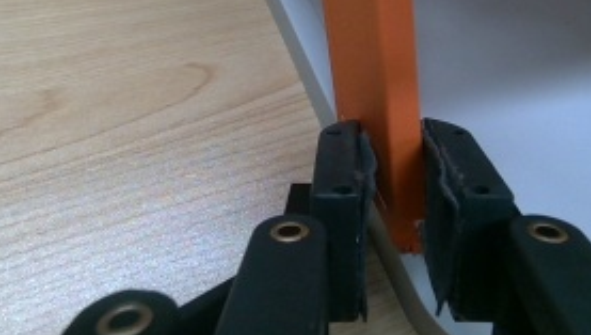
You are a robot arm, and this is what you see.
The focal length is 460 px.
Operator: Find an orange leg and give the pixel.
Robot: (x=376, y=39)
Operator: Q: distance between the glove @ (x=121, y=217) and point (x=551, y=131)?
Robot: can't see any glove
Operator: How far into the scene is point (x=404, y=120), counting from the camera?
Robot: approx. 7.8 cm
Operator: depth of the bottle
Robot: not found
